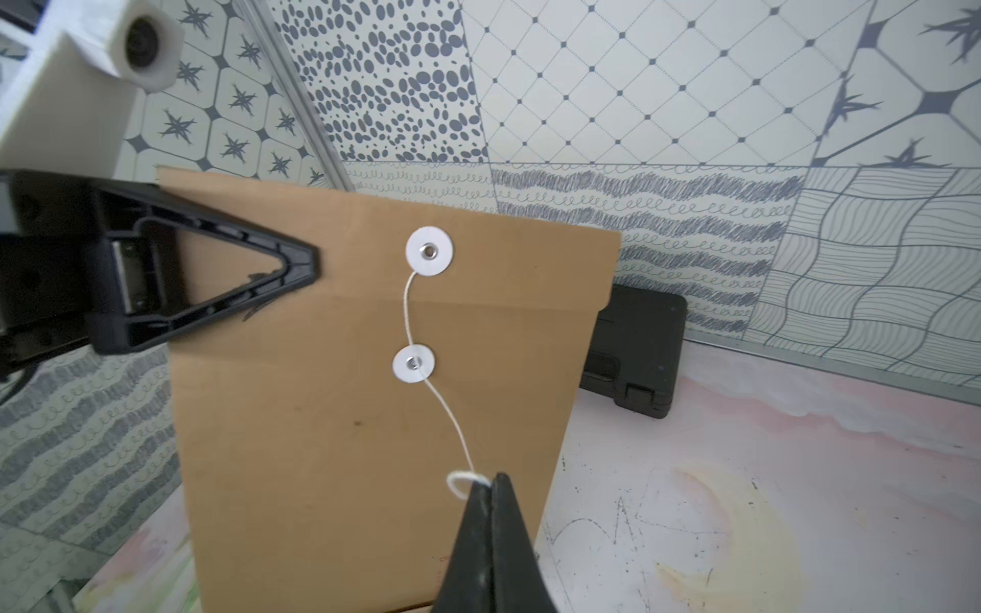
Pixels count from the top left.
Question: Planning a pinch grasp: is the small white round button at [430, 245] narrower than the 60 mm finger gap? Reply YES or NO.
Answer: YES.

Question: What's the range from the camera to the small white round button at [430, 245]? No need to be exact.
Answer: It's about 18 cm away.

